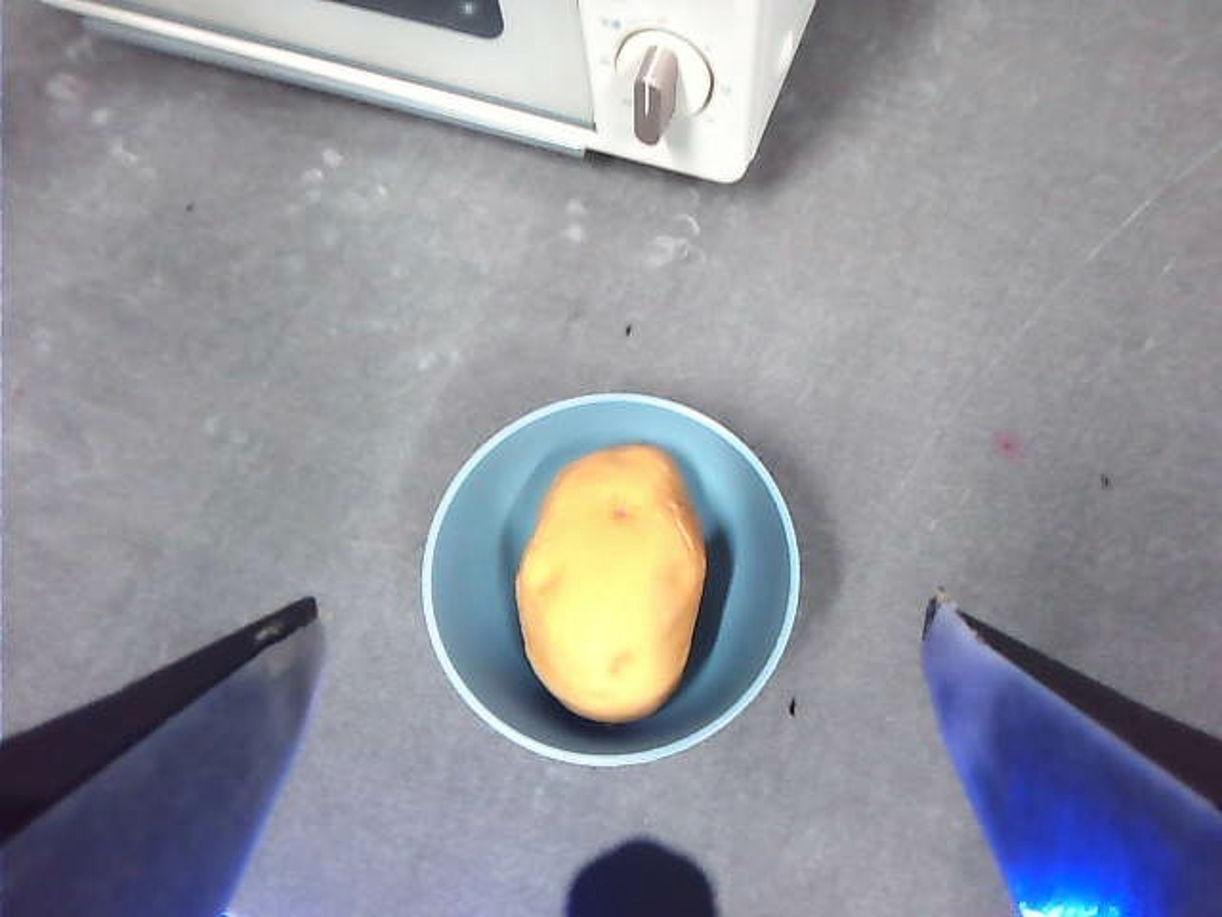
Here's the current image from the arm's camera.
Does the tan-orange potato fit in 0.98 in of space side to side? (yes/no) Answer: no
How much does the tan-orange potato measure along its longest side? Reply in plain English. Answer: It comes to about 3.5 in.
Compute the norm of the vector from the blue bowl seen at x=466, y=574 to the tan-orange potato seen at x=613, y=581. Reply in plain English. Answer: Best guess: 2.0 in.
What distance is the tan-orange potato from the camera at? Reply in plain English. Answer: Estimated at 10.4 in.
